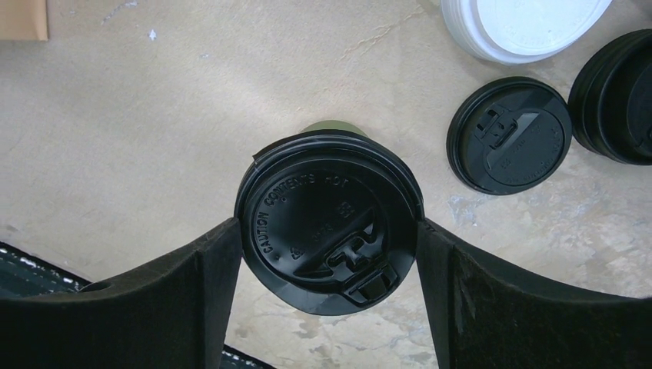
### In order to align with the black lid near (508, 140), should the arm translate left or right? Format: JSON
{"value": "right"}

### Question for the scene: gripper goes 67 mm ahead in its facing direction — is the black lid near (508, 140) still beyond it? Format: JSON
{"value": true}

